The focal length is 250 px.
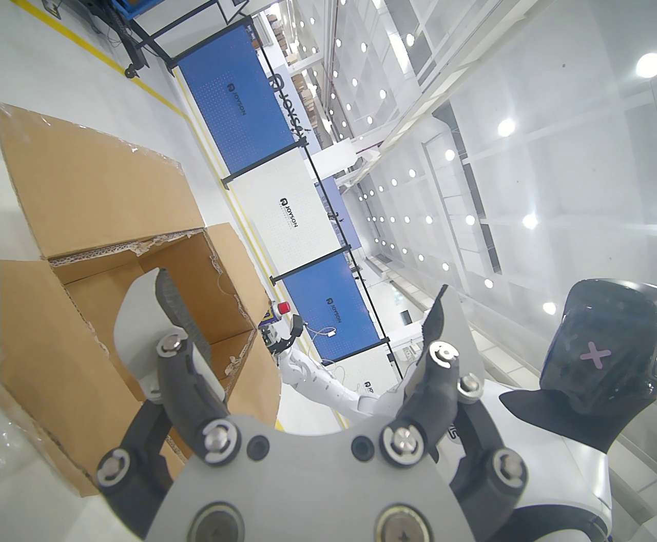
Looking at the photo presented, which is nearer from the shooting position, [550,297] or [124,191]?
[124,191]

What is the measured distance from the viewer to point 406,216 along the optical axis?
7.19m

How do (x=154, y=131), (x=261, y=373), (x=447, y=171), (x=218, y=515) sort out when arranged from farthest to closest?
(x=447, y=171), (x=154, y=131), (x=261, y=373), (x=218, y=515)

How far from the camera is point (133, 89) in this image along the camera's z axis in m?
1.86

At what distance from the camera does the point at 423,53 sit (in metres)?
4.24

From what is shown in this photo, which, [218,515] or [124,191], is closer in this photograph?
[218,515]

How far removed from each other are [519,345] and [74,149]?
23.048 feet

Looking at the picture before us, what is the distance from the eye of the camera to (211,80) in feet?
9.16

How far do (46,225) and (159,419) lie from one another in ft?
0.65

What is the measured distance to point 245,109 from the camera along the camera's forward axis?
2.85 meters

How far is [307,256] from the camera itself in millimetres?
3271

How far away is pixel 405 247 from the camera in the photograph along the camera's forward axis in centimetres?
743.6

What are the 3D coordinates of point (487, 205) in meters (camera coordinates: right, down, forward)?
(3.513, -1.430, 4.826)

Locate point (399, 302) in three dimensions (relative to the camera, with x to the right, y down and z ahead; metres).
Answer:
(2.378, 0.732, 6.814)

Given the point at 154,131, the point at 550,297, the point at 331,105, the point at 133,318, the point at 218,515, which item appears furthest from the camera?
the point at 331,105

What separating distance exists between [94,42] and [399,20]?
17.065 ft

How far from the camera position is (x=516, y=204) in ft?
14.08

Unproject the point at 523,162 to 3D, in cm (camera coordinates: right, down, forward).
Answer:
(351.3, -189.8, 389.4)

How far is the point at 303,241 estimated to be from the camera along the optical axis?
321.1 cm

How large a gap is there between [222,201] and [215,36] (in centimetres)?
187.5

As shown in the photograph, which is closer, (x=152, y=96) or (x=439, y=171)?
(x=152, y=96)

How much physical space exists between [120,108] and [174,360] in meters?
2.35

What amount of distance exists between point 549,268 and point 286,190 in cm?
474.1
